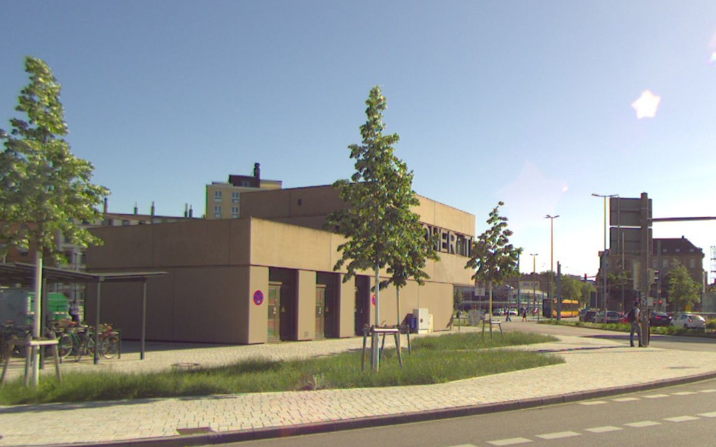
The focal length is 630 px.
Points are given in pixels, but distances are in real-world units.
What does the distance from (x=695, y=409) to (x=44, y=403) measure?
31.2ft

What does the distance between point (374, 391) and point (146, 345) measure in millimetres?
13995

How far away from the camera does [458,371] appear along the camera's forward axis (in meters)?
12.9

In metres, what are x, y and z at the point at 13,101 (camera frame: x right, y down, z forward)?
(-6.01, -2.03, 12.39)

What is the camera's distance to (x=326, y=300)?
28.7 m

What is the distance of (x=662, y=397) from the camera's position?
9053 mm

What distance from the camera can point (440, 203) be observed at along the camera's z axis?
3853 cm

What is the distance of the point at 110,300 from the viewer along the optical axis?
91.0 ft

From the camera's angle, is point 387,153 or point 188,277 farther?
point 188,277

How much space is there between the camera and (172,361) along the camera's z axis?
16048 mm

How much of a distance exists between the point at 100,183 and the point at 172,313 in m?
14.2

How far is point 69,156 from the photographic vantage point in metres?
12.2

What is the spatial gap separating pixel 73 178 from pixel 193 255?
43.2ft

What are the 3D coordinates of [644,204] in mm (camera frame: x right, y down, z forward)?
(12150, -857, 25471)

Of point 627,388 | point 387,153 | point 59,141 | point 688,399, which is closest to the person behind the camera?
point 688,399

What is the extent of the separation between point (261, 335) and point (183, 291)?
11.8 feet

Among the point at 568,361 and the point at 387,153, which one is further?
the point at 568,361

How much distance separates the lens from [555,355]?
16892mm

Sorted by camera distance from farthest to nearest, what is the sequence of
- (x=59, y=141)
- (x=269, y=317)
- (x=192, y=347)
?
(x=269, y=317) → (x=192, y=347) → (x=59, y=141)

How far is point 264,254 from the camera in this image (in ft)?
81.2

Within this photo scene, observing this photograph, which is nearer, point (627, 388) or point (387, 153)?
point (627, 388)

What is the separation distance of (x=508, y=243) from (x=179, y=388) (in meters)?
17.3

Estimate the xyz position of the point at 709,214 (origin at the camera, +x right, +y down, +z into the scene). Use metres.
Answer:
(15.15, -0.46, 25.50)
